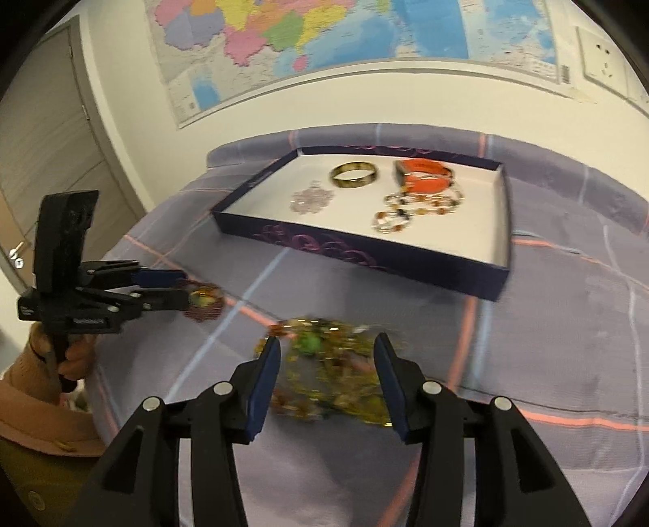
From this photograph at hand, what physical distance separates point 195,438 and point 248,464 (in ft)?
0.261

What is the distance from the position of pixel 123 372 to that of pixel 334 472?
20.5cm

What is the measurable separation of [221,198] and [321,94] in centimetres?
25.1

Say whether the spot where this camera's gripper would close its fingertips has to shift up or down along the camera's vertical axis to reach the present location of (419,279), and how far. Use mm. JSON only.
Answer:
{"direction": "up", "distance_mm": 37}

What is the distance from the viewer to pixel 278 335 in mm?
162

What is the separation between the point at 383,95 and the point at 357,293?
0.329 meters

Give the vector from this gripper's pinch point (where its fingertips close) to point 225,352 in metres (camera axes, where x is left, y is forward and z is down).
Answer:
(0.073, 0.033, 0.015)

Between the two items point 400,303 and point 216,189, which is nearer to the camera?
point 400,303

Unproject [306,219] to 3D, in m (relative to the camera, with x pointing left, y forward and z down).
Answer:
(0.020, 0.251, -0.063)

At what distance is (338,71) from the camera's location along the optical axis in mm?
296

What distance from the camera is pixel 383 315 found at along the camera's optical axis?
0.514ft

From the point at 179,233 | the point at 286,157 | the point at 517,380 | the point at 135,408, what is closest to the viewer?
the point at 517,380

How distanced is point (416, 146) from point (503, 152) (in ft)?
0.439

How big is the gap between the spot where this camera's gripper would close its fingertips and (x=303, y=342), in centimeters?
2.3

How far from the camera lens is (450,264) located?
14.0cm

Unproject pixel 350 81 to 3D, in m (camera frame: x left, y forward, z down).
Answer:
(-0.040, 0.304, -0.322)

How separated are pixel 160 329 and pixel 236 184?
27.7 cm

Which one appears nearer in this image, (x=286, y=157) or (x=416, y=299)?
(x=416, y=299)

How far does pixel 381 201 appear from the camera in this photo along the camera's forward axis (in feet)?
0.805

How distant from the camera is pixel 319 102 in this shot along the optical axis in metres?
0.359

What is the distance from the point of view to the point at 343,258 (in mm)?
195

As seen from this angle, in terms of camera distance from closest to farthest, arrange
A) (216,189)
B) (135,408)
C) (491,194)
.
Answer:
(135,408) → (491,194) → (216,189)

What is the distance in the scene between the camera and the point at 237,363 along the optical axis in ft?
0.506

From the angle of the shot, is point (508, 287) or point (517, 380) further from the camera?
point (508, 287)

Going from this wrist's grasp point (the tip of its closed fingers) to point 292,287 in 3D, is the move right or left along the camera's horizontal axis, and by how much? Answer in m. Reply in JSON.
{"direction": "left", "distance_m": 0.027}

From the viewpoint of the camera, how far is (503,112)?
0.713 feet

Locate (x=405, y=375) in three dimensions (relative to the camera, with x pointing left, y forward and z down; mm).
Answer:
(-29, 83, 35)
